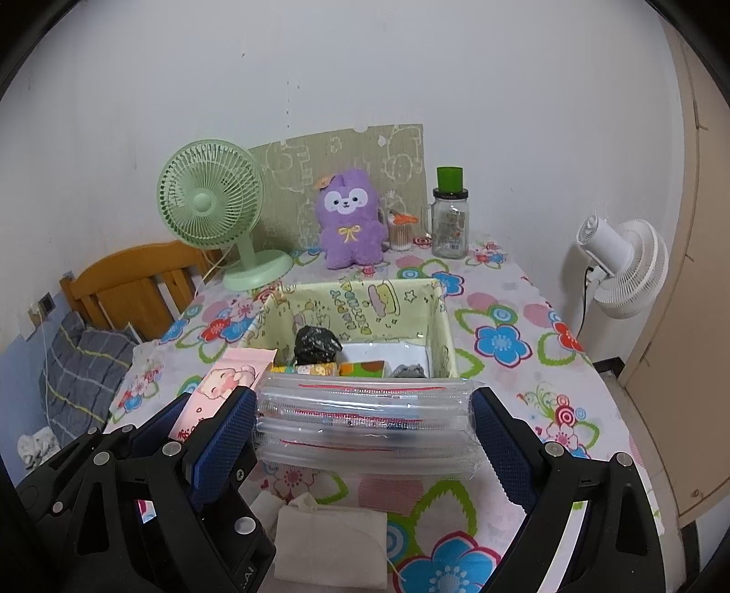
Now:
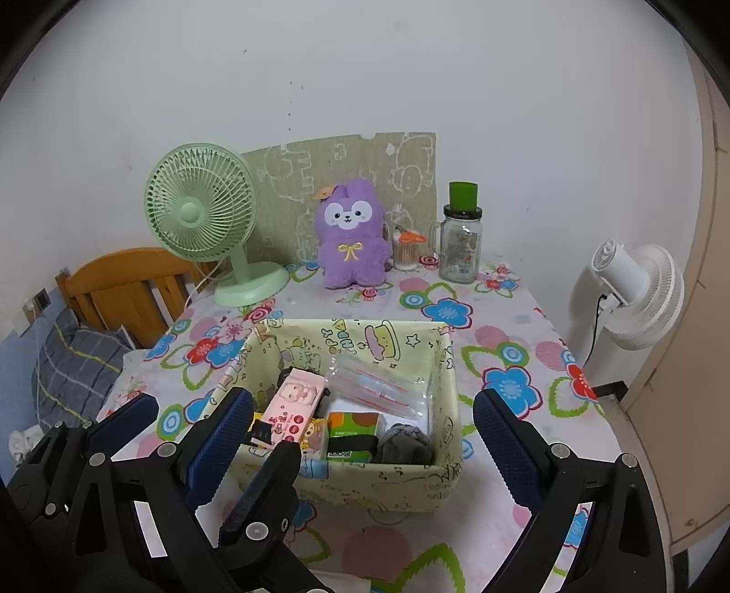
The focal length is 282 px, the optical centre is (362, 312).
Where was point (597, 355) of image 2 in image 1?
[589, 328]
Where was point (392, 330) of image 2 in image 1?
[392, 288]
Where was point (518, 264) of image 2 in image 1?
[505, 241]
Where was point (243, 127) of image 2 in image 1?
[244, 126]
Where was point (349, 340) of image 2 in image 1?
[355, 300]
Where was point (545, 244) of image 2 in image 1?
[531, 223]
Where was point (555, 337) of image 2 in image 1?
[541, 301]
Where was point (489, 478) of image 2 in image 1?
hidden
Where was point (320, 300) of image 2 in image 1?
[323, 279]
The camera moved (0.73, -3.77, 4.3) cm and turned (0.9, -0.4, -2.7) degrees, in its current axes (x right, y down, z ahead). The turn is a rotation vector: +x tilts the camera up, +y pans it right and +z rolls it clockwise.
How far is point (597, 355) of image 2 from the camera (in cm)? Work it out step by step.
In image 1: (589, 328)
Lens distortion: too large to triangulate
Depth by eye ≈ 79.8 cm
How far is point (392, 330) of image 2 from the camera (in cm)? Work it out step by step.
In image 1: (392, 288)
Lens distortion: small
Without the rotation = (392, 288) rotated by (-0.9, 0.4, 2.7) degrees = (395, 294)
Parallax in y = 294 − 330 = -36 px
Pixels from centre = 294 − 312 = -18 px
Depth = (focal length × move down − pixels from centre × move ahead) / parallax = (282 × (-3.77) − (-18) × 4.3) / (-36) = (-1063.14 − (-77.4)) / (-36) = -985.74 / (-36) = 27.4 cm
